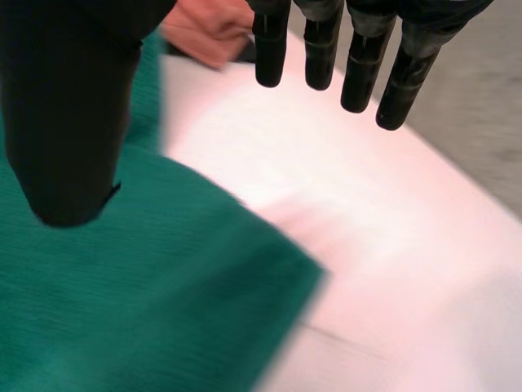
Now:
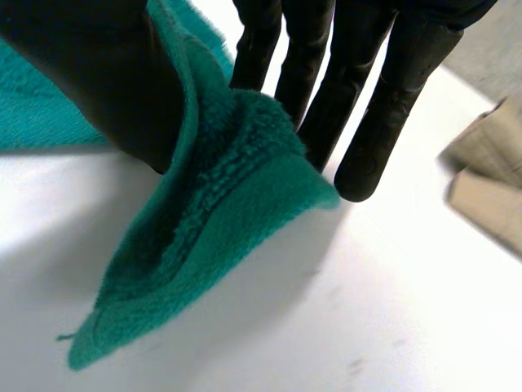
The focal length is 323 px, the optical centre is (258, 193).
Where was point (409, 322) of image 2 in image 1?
out of view
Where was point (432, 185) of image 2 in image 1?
out of view
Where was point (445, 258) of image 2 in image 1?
out of view
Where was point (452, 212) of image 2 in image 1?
out of view
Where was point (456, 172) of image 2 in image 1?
out of view
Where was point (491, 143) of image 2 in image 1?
out of view
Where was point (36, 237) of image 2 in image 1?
out of view
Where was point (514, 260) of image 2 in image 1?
out of view
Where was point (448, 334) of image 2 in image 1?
out of view
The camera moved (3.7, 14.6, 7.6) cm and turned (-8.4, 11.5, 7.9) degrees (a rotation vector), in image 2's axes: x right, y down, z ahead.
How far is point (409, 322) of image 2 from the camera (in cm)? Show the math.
Same point in image 1: out of view, so can't triangulate
Depth by eye ≈ 12.9 cm
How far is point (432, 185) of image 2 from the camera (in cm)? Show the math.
Same point in image 1: out of view, so can't triangulate
Depth by eye ≈ 21.3 cm
